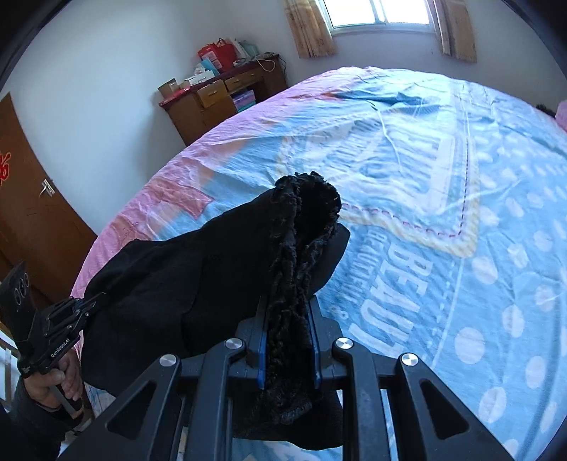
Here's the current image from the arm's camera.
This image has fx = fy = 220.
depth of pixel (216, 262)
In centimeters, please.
16.4 cm
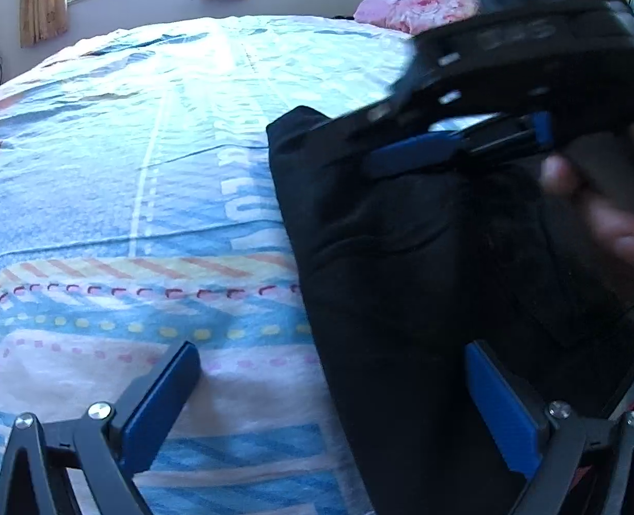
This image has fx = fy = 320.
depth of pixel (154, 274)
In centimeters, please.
13.2 cm
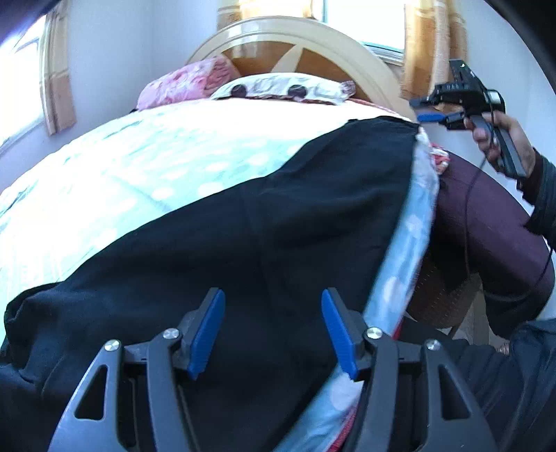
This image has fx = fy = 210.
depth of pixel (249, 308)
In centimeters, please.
13.4 cm
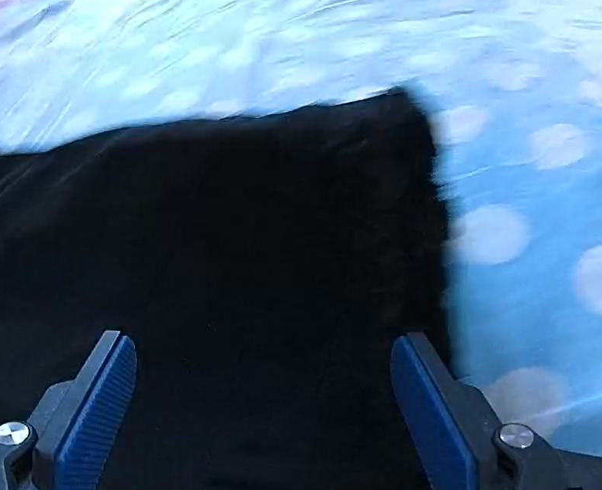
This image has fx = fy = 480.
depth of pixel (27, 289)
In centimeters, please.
20.1 cm
